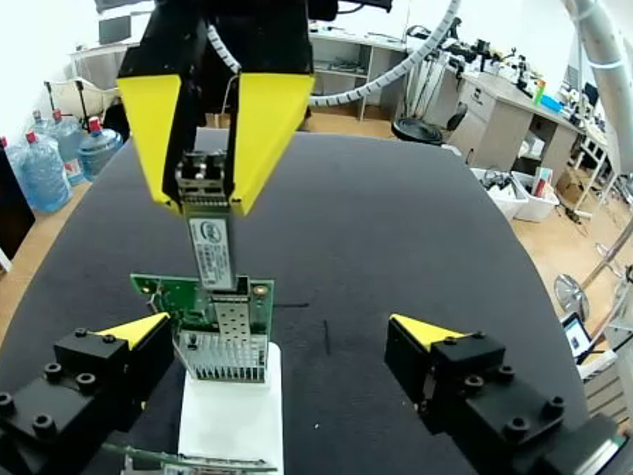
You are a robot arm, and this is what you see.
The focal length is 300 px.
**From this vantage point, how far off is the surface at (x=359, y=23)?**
Approx. 2.149 m.

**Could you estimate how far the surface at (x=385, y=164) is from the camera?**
Approx. 0.507 m.

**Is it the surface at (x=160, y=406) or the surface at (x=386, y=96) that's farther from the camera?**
The surface at (x=386, y=96).

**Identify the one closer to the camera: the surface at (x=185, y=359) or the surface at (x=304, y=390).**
The surface at (x=185, y=359).

